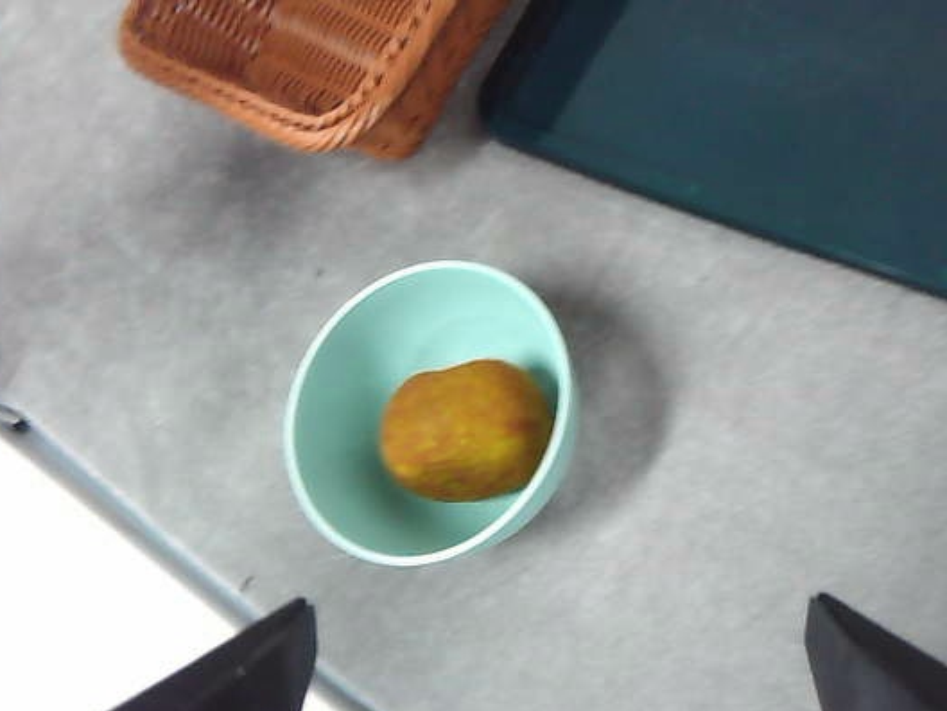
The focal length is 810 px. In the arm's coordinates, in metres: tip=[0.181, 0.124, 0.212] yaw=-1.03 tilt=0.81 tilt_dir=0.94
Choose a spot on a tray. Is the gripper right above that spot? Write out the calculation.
Tray: at (816, 126)
Where the gripper would land: (760, 690)
Error right in the picture ~ 0.042 m
Error up in the picture ~ 0.222 m
Picture right, in the arm's axes = (cos(yaw), sin(yaw)) = (cos(-1.03), sin(-1.03)) = (0.515, -0.857)
Picture up, in the arm's axes = (-sin(yaw), cos(yaw)) = (0.857, 0.515)
Move = error right * picture right + error up * picture up = 0.042 * (0.515, -0.857) + 0.222 * (0.857, 0.515) = (0.212, 0.078) m
Target = tip + move = (0.181, 0.124) + (0.212, 0.078) = (0.393, 0.202) m
Distance to move = sqrt(0.212**2 + 0.078**2) = 0.226 m
Lined up (within 0.02 m)? 0.226 >= 0.02, so no
